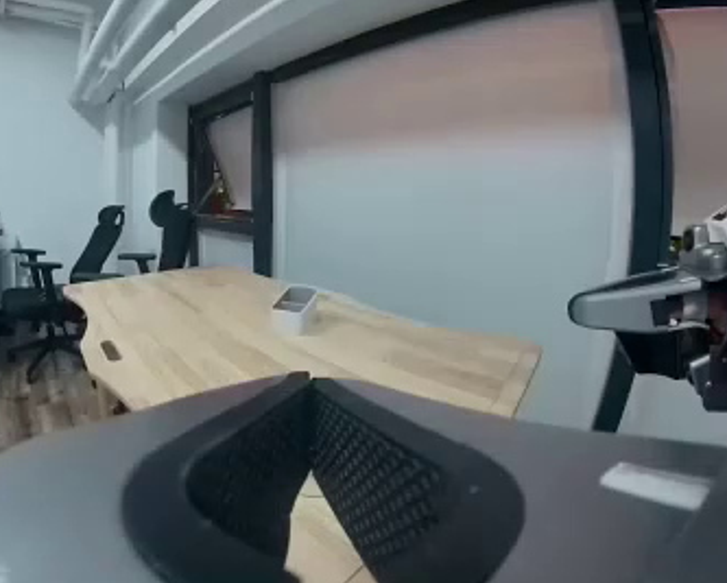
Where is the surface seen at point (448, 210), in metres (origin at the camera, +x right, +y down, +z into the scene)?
(0.333, -0.301, 1.240)

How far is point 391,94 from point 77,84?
2669mm

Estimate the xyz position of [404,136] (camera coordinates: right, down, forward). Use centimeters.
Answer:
(18.7, -63.0, 126.3)

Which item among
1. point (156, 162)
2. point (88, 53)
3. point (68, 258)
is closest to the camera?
point (88, 53)

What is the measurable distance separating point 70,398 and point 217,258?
1.403 m

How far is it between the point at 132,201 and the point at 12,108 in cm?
150.2

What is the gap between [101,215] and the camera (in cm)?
194.5

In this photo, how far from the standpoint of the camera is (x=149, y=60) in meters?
1.621

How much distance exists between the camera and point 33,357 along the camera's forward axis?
1.694 meters

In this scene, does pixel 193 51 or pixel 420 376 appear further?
pixel 193 51

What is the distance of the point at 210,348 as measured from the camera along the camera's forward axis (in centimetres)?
72.6

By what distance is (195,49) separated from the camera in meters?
1.510

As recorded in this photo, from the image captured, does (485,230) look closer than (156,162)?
Yes

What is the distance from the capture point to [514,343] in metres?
0.815

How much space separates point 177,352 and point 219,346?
0.325 ft

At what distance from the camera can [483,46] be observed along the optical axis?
0.976m

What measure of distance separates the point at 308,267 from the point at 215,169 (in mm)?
1331

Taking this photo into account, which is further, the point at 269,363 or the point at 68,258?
the point at 68,258

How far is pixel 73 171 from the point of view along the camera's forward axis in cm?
225.6

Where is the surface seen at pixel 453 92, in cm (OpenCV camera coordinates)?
(36.4, -73.0, 109.7)

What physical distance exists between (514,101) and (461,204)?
0.413 meters

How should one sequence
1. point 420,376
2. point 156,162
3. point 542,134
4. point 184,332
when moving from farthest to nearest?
point 156,162 > point 542,134 > point 184,332 > point 420,376

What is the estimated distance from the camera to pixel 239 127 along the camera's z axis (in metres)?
1.979
